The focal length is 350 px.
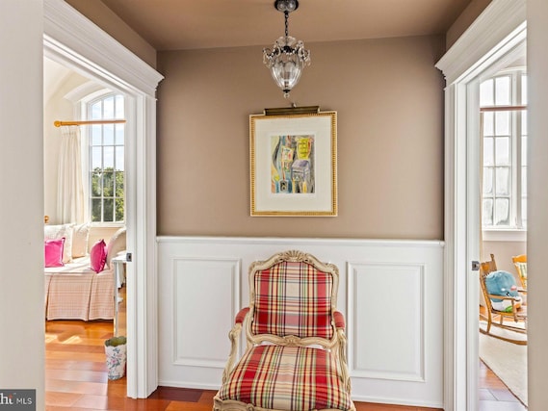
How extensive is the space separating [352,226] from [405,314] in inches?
27.8

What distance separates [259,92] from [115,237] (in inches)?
89.5

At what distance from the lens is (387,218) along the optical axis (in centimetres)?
250

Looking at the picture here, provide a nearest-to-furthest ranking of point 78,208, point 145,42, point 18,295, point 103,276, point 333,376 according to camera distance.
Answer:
point 18,295, point 333,376, point 145,42, point 103,276, point 78,208

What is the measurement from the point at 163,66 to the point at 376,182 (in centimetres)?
182

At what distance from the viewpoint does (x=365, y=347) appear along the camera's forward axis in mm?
2498

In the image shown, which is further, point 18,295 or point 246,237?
point 246,237

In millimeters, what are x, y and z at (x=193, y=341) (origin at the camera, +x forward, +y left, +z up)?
(2678, 610, -1024)

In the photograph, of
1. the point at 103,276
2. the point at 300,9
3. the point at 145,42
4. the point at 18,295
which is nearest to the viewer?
the point at 18,295

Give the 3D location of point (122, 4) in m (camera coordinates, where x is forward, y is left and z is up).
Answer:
(2.04, 0.87, 1.15)

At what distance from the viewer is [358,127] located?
2520 mm

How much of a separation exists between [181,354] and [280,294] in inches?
42.1

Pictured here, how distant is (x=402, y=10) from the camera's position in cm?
210

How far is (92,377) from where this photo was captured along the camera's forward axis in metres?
2.84

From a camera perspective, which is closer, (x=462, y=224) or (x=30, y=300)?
(x=30, y=300)

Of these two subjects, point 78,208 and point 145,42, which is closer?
point 145,42

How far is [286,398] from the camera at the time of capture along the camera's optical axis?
5.27 ft

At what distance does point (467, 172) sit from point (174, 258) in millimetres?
2139

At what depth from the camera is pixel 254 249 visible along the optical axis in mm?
2603

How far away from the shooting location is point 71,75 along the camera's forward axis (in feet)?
16.4

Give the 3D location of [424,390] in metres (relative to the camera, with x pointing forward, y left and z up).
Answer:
(2.44, -1.04, -1.28)

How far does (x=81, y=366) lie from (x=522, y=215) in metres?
5.25

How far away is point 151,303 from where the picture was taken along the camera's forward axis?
2628 mm
